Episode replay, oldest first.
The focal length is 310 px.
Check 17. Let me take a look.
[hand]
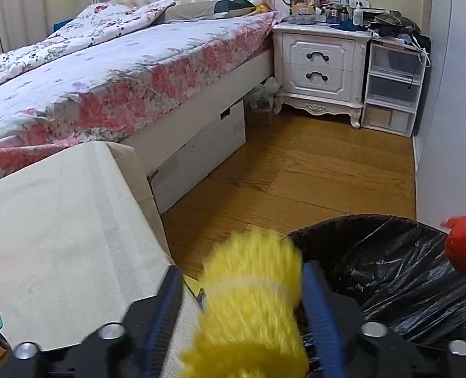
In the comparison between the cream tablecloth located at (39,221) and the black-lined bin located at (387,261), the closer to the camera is the cream tablecloth.
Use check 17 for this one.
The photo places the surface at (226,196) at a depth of 49 in.
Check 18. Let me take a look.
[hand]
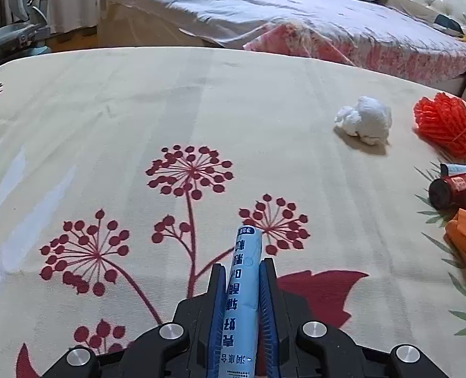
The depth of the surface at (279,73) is 13 in.
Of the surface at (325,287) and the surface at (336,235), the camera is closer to the surface at (325,287).
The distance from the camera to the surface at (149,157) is 8 in.
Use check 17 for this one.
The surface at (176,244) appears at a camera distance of 42 in.
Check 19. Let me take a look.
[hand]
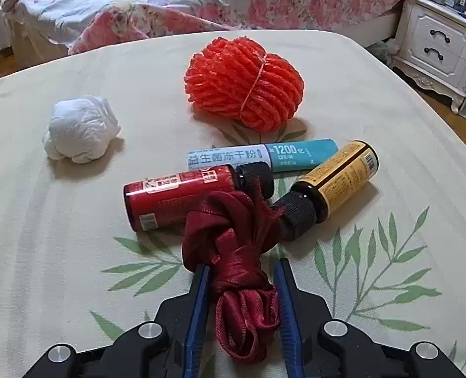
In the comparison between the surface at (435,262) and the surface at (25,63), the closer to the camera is the surface at (435,262).
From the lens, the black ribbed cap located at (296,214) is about 5 in away.
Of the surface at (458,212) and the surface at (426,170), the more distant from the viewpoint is the surface at (426,170).
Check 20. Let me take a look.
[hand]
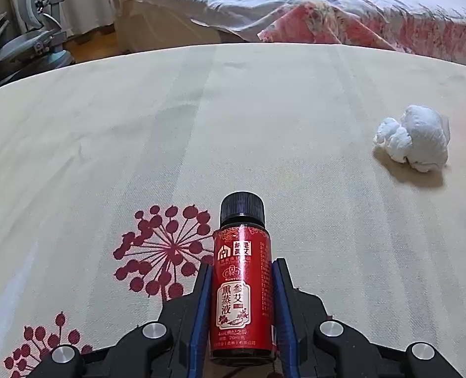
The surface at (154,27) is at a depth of 47 in.
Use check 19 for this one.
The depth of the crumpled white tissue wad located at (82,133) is 6 in.
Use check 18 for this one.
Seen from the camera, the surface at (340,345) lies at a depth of 3 in.
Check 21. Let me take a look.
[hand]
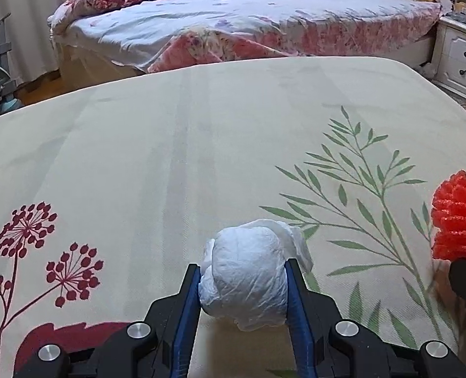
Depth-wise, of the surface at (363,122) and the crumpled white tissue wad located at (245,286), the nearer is the crumpled white tissue wad located at (245,286).
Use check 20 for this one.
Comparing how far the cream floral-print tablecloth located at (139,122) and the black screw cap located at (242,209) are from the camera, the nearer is the black screw cap.
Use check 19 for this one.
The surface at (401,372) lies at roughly 2 in from the camera.
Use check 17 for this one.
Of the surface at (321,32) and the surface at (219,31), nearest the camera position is the surface at (219,31).
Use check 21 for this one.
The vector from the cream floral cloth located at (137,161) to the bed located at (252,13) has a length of 25 in.
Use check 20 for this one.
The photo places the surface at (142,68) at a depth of 11 in.
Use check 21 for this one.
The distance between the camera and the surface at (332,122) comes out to 10 in.
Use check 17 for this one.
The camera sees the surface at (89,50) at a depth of 47 in.
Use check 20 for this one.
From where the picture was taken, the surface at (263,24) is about 18 in away.
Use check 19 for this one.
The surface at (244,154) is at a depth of 7 in.
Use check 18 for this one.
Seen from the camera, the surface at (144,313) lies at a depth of 5 in.
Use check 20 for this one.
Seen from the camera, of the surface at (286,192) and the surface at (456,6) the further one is the surface at (456,6).
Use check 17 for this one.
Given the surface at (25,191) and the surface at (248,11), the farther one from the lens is the surface at (248,11).
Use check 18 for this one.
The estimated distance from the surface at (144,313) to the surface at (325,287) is 4 in.
